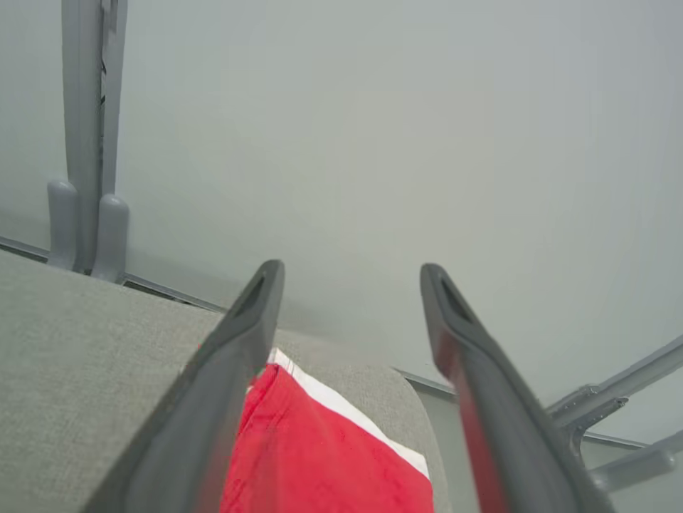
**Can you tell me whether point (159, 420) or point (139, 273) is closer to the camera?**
Point (159, 420) is in front.

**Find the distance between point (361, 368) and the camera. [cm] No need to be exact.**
36 centimetres or so.

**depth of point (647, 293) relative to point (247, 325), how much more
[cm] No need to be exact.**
55 centimetres farther.

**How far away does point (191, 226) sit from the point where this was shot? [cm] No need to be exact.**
It's roughly 55 centimetres from the lens.

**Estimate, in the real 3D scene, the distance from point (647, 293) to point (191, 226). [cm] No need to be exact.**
Around 84 centimetres, point to point.

